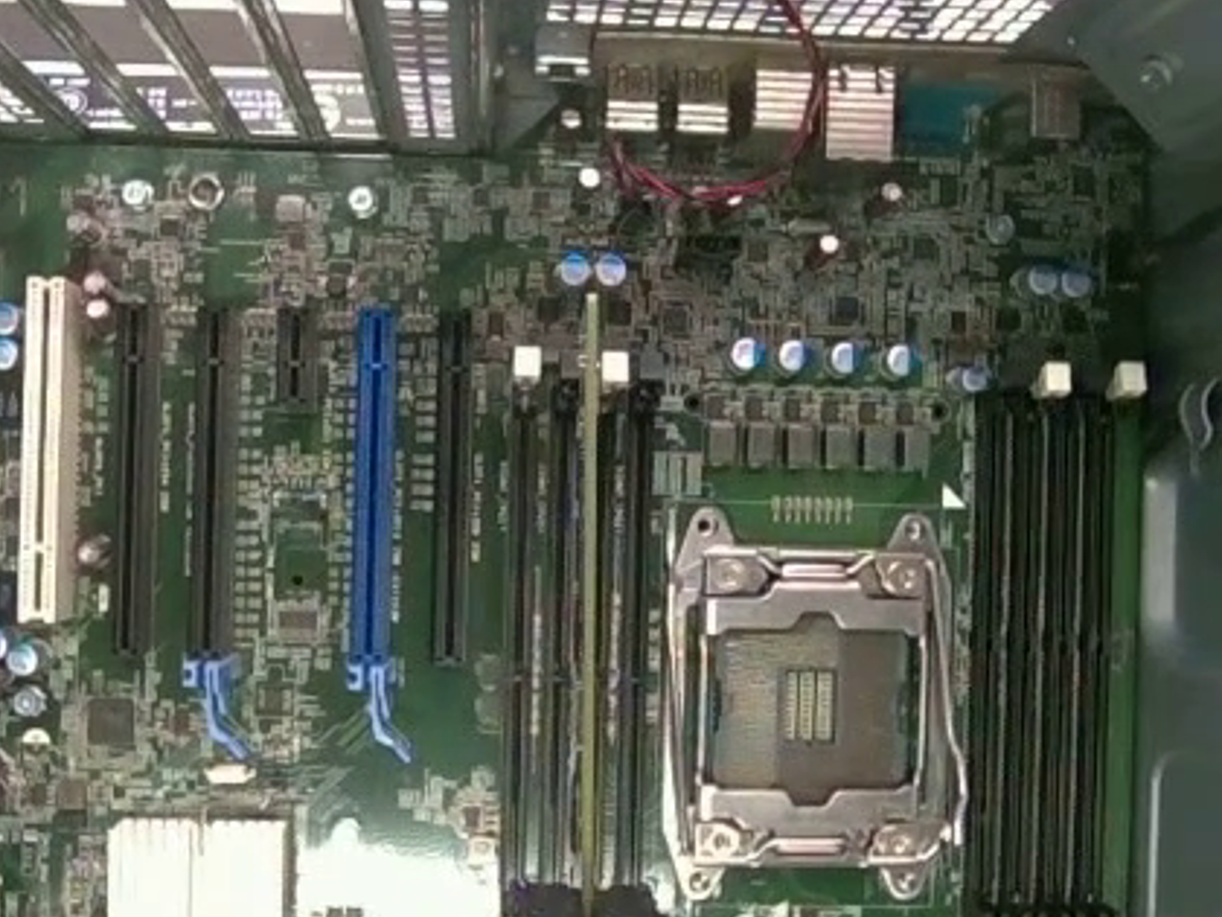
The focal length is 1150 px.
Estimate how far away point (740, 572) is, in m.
0.300
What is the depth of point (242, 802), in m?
0.297
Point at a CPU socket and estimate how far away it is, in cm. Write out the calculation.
Pixel: (813, 752)
Edge pixels: (814, 548), (814, 866)
Size in pixels = 866 - 548 = 318 px
Actual size: about 8.3 cm
Depth = focal length * actual size / size in pixels = 1150 * 8.3 / 318 = 30.0 cm
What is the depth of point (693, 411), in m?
0.303
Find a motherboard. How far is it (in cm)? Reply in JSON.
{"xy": [405, 513], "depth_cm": 29.9}
